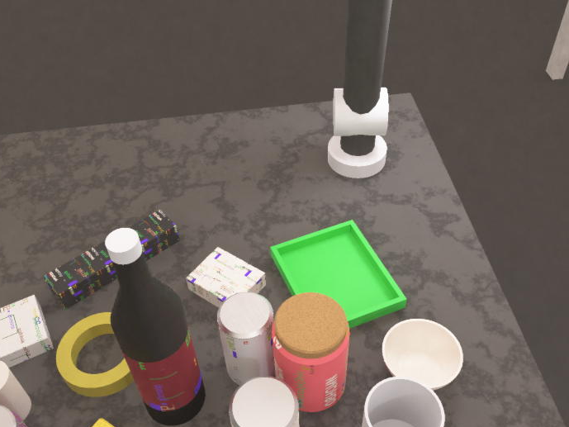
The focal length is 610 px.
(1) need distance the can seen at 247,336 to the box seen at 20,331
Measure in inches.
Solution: Approx. 13.3 inches
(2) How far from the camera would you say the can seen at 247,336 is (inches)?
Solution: Approx. 27.1 inches
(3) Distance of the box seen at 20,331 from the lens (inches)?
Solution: Approx. 31.9 inches
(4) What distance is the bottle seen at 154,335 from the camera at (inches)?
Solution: Approx. 23.9 inches
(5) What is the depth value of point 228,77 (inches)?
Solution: Approx. 94.3 inches
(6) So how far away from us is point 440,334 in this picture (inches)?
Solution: Approx. 31.1 inches
